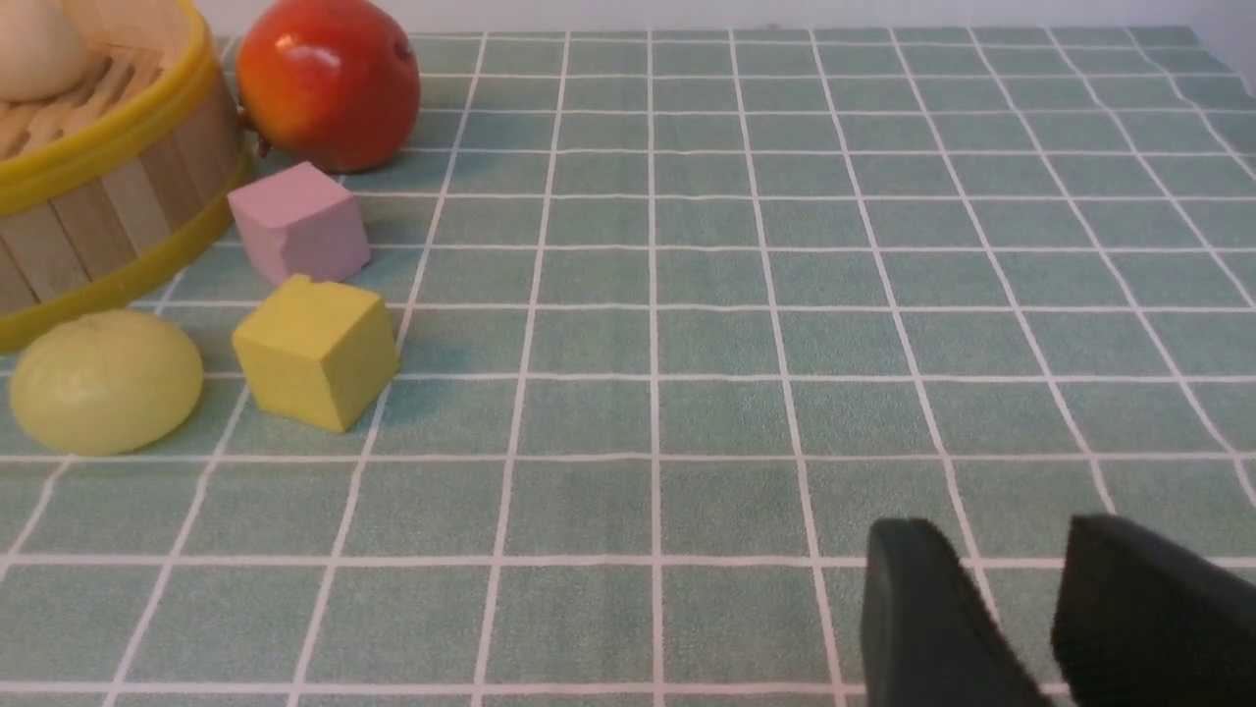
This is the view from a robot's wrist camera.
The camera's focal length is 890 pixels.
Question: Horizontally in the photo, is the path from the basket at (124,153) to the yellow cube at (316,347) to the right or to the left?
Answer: right

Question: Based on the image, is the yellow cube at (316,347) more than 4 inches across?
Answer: no

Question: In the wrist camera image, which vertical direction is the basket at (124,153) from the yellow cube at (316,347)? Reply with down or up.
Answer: up

